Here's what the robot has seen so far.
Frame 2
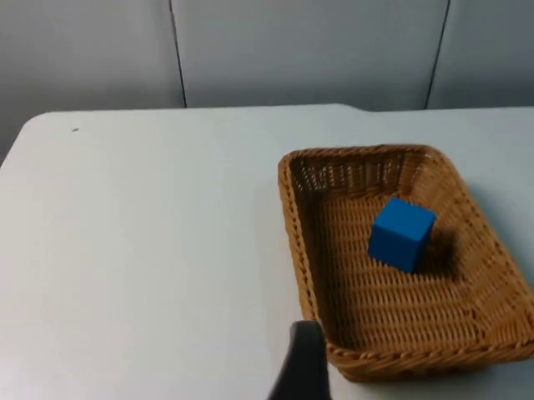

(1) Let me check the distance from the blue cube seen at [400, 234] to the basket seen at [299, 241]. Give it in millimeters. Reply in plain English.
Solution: I get 101mm.
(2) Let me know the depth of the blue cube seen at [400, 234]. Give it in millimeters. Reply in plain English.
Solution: Approximately 508mm.
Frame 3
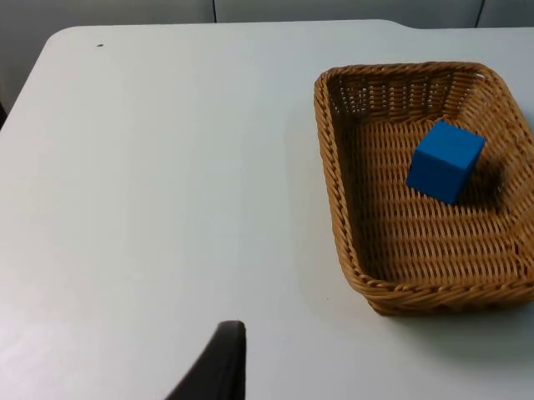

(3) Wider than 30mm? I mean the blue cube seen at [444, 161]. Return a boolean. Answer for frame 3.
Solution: True
